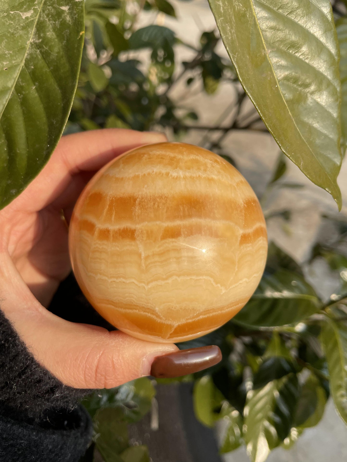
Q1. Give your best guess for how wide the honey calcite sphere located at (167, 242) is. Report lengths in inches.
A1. 2.8 inches

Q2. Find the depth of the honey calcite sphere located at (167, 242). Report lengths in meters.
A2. 0.163 meters

